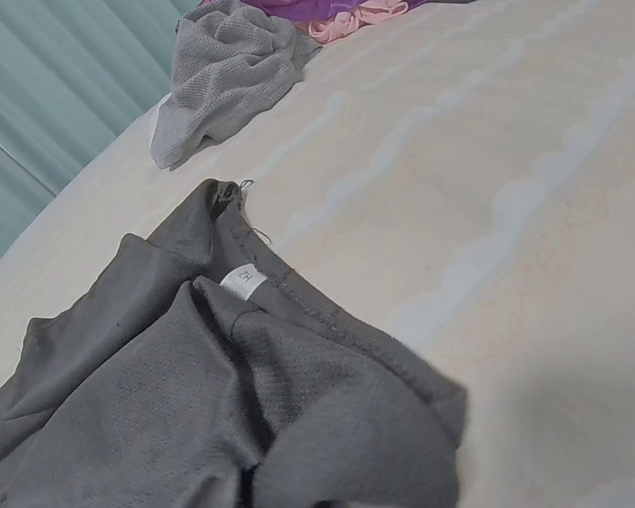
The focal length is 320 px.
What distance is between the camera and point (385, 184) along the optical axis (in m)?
0.154

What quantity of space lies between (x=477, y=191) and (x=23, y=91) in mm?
1707

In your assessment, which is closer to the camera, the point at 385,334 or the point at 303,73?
the point at 385,334

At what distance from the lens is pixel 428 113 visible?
177 mm

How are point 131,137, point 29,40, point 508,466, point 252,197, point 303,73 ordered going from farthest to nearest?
1. point 29,40
2. point 131,137
3. point 303,73
4. point 252,197
5. point 508,466

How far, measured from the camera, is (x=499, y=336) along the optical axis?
0.088 meters

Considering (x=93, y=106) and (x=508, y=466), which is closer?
(x=508, y=466)

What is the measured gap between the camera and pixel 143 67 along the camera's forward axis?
1192 millimetres

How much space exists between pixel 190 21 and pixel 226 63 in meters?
0.089

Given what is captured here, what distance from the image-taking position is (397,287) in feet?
0.375

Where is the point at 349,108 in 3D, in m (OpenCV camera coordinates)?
(0.025, -0.101, 0.221)

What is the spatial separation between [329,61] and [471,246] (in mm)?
304

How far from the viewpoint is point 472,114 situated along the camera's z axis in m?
0.160

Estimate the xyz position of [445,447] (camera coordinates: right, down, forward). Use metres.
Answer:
(0.040, 0.055, 0.084)

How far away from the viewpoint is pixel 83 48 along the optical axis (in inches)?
40.59

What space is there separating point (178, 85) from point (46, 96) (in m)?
1.351

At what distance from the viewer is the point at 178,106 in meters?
0.310

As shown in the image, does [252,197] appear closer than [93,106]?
Yes

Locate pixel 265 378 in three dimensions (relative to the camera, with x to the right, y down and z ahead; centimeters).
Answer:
(-2.1, 5.2, 12.7)

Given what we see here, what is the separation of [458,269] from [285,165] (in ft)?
0.444

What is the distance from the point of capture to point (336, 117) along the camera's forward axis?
22.2 cm

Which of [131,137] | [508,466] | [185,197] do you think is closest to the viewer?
[508,466]

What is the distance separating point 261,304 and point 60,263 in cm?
35.1
